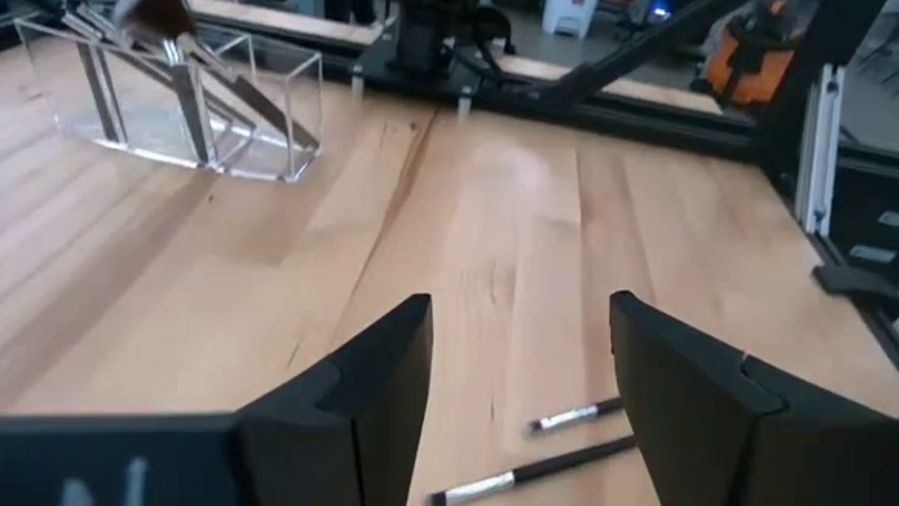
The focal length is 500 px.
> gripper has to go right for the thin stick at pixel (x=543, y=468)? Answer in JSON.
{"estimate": true}
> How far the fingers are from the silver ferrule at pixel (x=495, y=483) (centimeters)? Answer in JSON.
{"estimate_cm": 13.4}
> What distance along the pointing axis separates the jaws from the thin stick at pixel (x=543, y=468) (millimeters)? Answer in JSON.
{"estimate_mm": 74}
